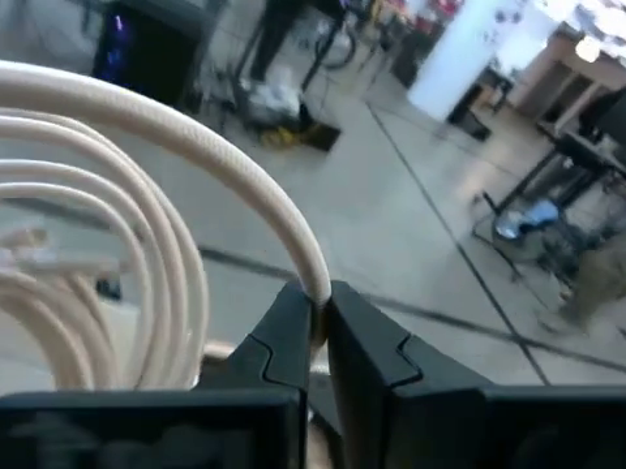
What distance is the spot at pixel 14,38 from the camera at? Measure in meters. 2.07 m.
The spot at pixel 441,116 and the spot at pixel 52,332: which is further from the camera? The spot at pixel 441,116.
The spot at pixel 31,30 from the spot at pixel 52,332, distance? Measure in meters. 2.77 m.
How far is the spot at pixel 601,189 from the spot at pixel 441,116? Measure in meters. 2.07 m.
